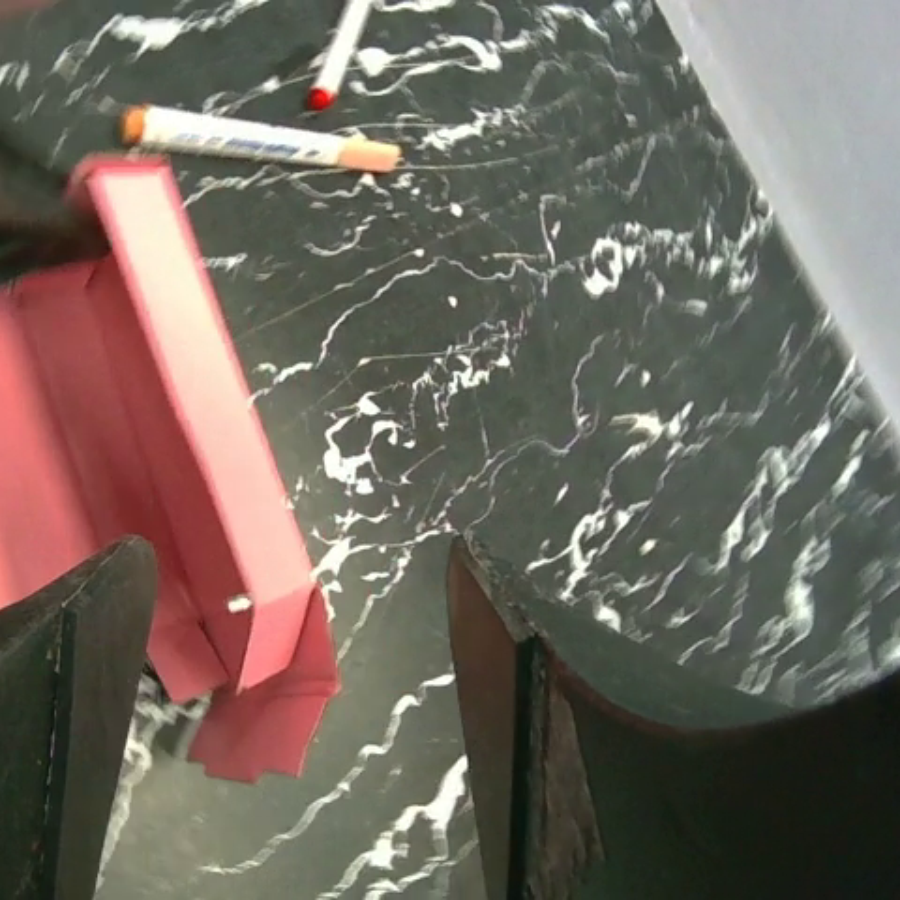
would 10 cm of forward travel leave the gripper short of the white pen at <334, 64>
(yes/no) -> yes
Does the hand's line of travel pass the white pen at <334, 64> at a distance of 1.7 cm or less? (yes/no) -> no
